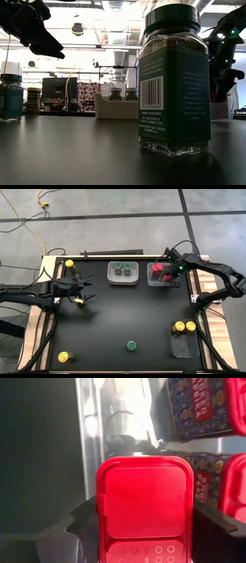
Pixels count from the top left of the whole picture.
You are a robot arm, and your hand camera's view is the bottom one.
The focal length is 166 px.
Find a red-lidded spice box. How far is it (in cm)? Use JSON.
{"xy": [142, 508], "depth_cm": 7.8}
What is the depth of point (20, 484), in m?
0.158
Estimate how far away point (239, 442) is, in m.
0.174
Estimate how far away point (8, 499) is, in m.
0.159
